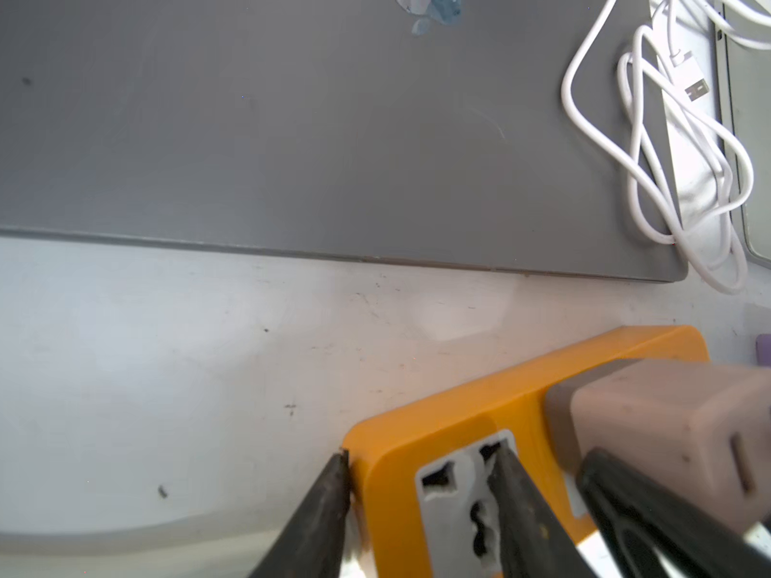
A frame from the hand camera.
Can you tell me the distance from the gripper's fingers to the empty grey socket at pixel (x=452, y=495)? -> About 13 mm.
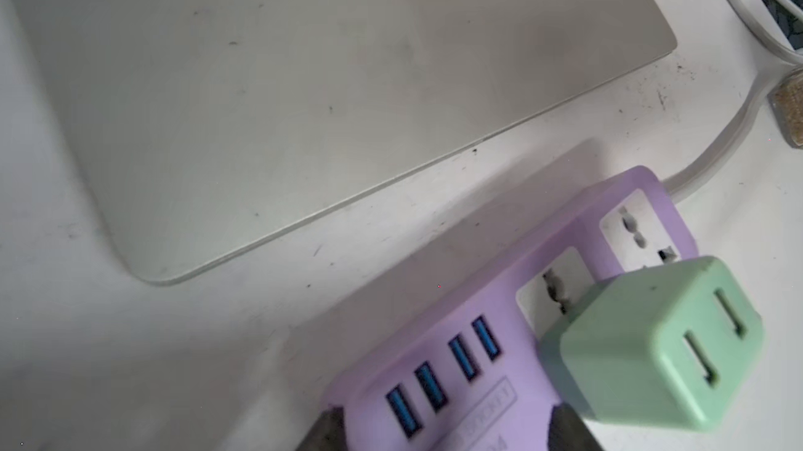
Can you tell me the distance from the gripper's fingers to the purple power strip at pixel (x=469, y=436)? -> About 22 mm.
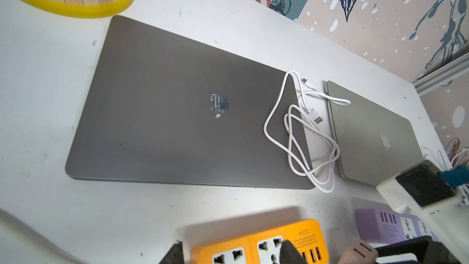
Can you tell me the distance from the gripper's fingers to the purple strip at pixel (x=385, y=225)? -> About 298 mm.
